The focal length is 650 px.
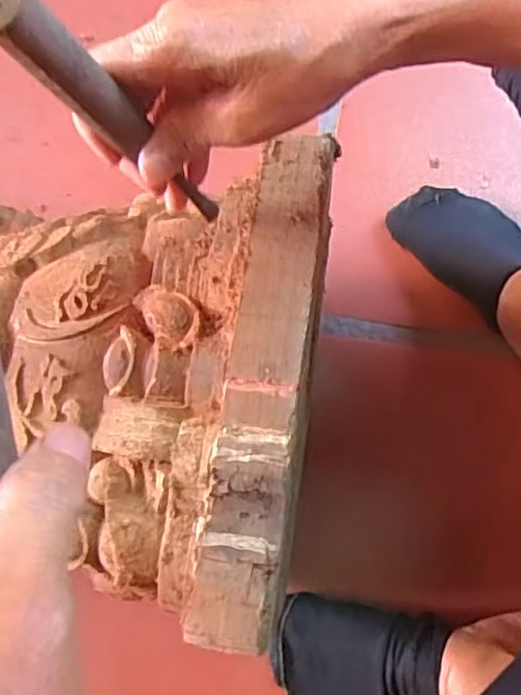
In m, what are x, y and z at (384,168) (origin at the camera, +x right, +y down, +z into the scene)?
(0.118, -0.170, 0.616)

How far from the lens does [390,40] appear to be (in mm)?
263

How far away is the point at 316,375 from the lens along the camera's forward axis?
580 mm

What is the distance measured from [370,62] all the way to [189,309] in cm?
17.2

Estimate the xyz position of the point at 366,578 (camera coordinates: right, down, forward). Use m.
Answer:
(0.088, 0.192, 0.542)

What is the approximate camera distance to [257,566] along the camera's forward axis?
337 millimetres

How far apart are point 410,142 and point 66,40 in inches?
17.26

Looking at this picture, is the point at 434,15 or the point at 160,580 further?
the point at 160,580

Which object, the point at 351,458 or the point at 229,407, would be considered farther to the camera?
the point at 351,458

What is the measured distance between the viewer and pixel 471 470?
569mm

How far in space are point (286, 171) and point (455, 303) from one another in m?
0.28

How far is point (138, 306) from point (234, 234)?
0.237 feet

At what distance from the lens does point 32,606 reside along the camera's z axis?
0.14 meters

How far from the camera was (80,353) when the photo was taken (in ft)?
1.24

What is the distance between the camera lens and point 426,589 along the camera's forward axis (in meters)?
0.54

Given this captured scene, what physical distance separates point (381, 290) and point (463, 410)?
0.13m

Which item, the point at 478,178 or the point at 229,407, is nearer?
the point at 229,407

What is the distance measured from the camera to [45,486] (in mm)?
169

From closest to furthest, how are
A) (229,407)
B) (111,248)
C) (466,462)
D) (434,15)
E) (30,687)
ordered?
(30,687)
(434,15)
(229,407)
(111,248)
(466,462)

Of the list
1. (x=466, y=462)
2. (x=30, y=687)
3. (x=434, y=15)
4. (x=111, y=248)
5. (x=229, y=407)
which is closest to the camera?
(x=30, y=687)

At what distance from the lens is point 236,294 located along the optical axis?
1.235ft

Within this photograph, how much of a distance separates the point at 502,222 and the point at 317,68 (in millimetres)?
369

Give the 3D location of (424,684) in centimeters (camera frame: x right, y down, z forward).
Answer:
(11.7, 24.1, 46.5)
